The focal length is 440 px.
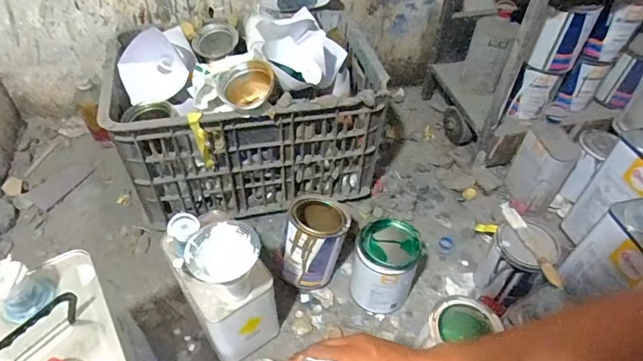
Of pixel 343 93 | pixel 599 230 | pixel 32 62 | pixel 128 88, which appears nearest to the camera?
pixel 599 230

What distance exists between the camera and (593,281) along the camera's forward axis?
68.0cm

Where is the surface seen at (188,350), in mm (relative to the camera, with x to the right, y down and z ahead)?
(-219, 280, 718)

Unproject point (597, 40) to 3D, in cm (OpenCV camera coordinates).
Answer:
(56.3, -28.6, 89.1)

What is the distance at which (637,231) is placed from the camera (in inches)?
24.30

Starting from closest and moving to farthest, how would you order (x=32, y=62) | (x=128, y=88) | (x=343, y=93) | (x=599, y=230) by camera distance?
1. (x=599, y=230)
2. (x=128, y=88)
3. (x=343, y=93)
4. (x=32, y=62)

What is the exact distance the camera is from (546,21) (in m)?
0.79

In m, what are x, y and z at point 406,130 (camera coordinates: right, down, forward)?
(0.226, -0.133, 1.158)

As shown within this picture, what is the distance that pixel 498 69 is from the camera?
1.02 meters

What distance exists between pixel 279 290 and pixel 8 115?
0.78 metres

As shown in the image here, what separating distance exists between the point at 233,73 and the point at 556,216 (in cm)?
75.3

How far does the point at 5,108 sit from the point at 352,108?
82.4 cm

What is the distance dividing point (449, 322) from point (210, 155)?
0.50m

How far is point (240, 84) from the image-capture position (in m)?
0.75

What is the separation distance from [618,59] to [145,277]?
42.46 inches

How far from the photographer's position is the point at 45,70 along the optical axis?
100.2 cm

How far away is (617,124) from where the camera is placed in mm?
957

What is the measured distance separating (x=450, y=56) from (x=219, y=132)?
2.498ft

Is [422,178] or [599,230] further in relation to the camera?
[422,178]

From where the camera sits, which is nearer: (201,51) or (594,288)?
(594,288)

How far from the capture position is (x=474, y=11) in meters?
1.08

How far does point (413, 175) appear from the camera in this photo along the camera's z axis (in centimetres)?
104.0

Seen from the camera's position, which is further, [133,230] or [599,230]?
[133,230]
